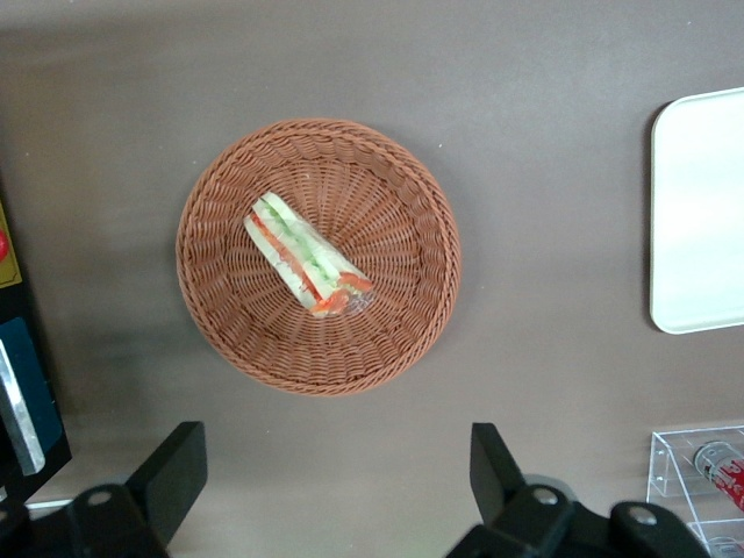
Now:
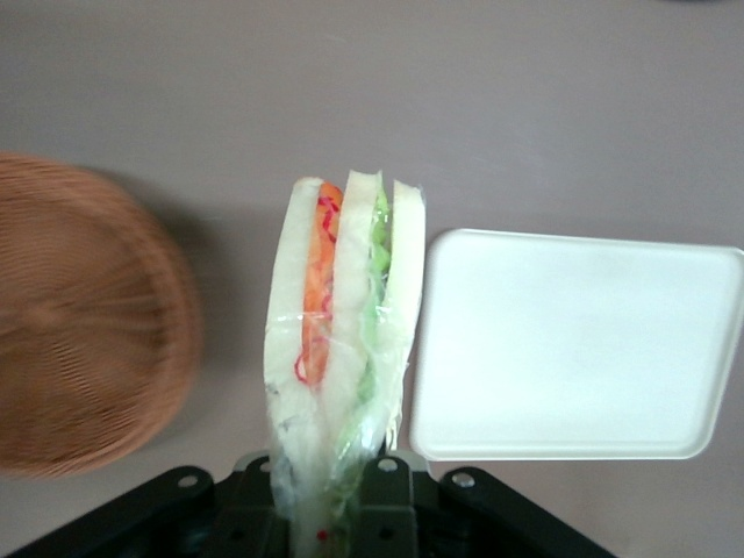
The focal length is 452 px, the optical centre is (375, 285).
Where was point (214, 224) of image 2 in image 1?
[448, 149]
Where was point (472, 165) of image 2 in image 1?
[686, 31]
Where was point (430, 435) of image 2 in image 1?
[669, 310]
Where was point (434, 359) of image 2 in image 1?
[665, 236]
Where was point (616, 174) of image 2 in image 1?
out of view
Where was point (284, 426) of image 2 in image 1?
moved
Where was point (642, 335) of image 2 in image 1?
out of view
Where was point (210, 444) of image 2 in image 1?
[467, 351]
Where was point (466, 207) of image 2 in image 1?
[683, 76]
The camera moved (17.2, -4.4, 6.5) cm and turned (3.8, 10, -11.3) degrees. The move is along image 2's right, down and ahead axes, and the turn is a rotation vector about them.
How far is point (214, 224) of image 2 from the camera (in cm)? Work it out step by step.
In image 1: (448, 149)
Lens distortion: small
Corrected for the turn = (448, 149) rotated by (-3.8, -10, 11.3) degrees = (390, 192)
Disparity in x = 390 − 214 = 176 px
Pixels from centre = 390 − 375 = 15 px
Depth = (focal length × move right − pixels from centre × move ahead) / disparity = (452 × 17.2 − 15 × 6.5) / 176 = (7774.4 − 97.5) / 176 = 7676.9 / 176 = 43.6 cm
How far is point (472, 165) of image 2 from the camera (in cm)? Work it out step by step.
In image 1: (686, 31)
Lens distortion: small
Corrected for the turn = (686, 31) rotated by (-3.8, -10, 11.3) degrees = (609, 141)
Disparity in x = 609 − 472 = 137 px
Pixels from centre = 609 − 375 = 234 px
Depth = (focal length × move right − pixels from centre × move ahead) / disparity = (452 × 17.2 − 234 × 6.5) / 137 = (7774.4 − 1521) / 137 = 6253.4 / 137 = 45.6 cm
